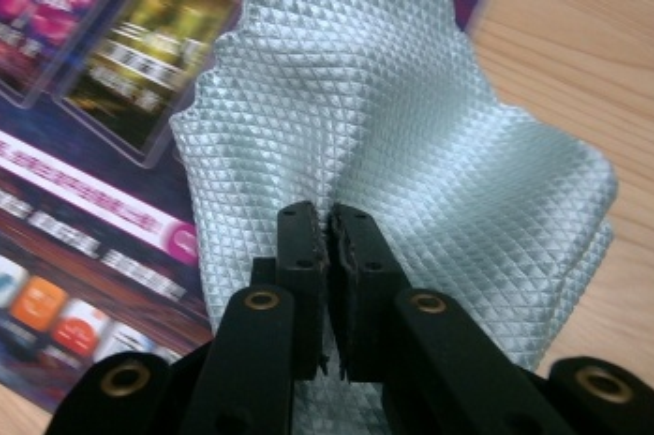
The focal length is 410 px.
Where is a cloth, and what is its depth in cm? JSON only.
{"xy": [347, 113], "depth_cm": 9.8}
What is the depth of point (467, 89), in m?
0.118
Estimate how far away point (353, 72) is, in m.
0.097
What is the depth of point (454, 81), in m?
0.117
